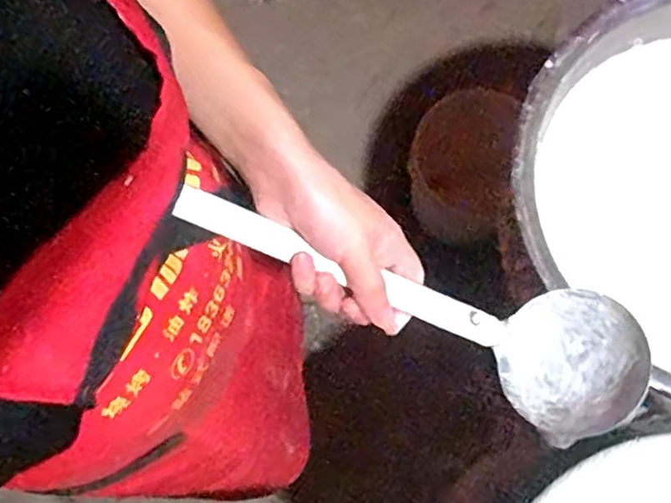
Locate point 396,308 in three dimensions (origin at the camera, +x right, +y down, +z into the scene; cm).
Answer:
(4.0, 3.7, 41.4)

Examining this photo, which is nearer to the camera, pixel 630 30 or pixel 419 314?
pixel 419 314

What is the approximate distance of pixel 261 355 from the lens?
633 millimetres

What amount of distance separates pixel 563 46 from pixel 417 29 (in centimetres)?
84.8

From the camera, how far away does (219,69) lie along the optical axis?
1.219 feet

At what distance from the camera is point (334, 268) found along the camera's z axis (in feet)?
1.29

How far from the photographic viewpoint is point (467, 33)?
150.1cm

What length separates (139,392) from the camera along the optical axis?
417 mm

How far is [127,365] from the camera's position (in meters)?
0.40

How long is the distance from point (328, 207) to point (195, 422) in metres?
0.24

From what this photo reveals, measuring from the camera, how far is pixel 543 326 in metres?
0.43

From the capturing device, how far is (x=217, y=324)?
47.1 centimetres

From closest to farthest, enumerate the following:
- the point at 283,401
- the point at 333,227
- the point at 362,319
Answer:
the point at 333,227
the point at 362,319
the point at 283,401

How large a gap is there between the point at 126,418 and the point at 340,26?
52.52 inches

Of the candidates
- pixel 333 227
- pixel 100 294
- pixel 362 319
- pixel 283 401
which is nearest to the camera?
pixel 100 294

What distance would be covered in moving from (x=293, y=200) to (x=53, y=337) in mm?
149

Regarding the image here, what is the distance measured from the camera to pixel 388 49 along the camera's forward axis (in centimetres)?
155.2

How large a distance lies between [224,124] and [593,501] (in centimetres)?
39.5

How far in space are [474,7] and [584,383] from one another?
1.30 meters

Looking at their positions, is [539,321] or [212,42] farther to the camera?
[539,321]

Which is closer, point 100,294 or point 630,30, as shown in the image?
point 100,294

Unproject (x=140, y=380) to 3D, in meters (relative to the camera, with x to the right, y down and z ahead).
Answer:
(-0.124, 0.083, 0.413)

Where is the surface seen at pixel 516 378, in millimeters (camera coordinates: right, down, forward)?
(124, 87, 431)
